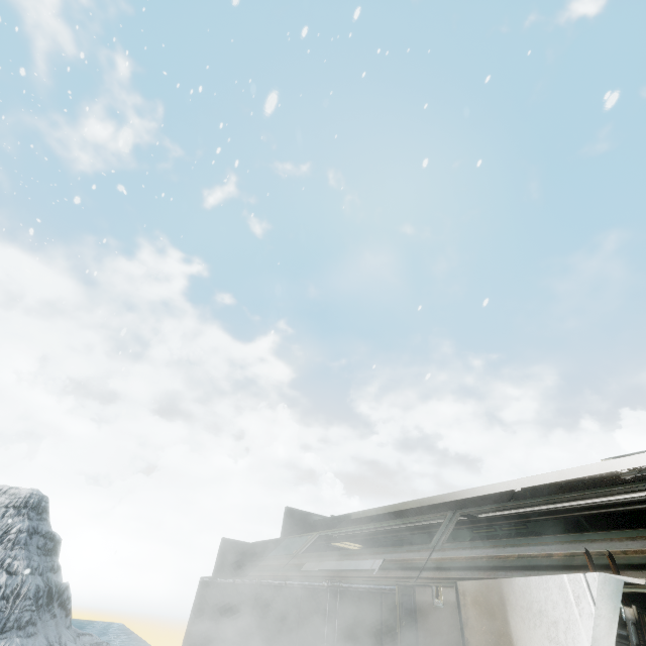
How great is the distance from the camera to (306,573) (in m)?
5.42

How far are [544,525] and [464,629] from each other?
5.66 meters

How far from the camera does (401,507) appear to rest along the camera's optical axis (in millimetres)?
7816

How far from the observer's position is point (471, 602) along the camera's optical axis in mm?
2637

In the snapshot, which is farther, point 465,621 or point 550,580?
point 465,621

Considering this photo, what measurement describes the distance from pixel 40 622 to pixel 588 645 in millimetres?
13275

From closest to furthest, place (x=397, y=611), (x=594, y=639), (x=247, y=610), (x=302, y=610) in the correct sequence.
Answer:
1. (x=594, y=639)
2. (x=397, y=611)
3. (x=302, y=610)
4. (x=247, y=610)

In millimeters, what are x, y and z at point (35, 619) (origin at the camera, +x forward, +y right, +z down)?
(8664, -7703, 7947)

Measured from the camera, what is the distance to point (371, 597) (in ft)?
12.2

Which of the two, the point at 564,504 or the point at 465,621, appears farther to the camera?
the point at 564,504

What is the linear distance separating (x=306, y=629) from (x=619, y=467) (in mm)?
5039

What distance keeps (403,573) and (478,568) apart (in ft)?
3.39

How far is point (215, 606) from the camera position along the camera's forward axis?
6895mm

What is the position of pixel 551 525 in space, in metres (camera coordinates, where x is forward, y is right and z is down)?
(6.67, 4.72, 4.18)

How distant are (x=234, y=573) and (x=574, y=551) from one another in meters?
7.48

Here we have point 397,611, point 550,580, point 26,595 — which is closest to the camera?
point 550,580

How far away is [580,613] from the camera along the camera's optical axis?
1824mm

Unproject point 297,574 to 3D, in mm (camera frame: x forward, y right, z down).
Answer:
(5586, -445, 4355)

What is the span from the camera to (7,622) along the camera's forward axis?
816 centimetres

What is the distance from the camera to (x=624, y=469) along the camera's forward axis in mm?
4555

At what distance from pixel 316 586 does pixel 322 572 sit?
63 cm

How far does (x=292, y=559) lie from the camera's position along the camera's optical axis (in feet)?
20.8
